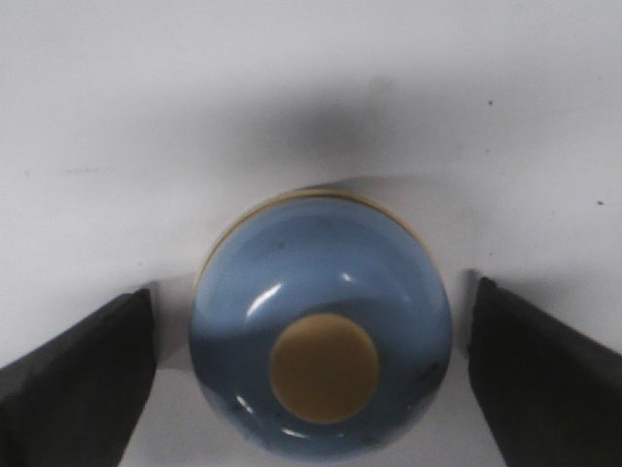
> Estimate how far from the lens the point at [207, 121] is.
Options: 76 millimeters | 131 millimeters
131 millimeters
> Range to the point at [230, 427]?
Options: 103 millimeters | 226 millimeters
103 millimeters
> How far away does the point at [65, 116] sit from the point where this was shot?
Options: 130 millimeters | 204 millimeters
130 millimeters
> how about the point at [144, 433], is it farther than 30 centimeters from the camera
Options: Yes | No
No
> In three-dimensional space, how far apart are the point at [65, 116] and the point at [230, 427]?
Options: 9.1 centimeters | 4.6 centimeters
9.1 centimeters
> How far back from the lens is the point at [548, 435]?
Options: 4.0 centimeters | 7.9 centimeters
7.9 centimeters
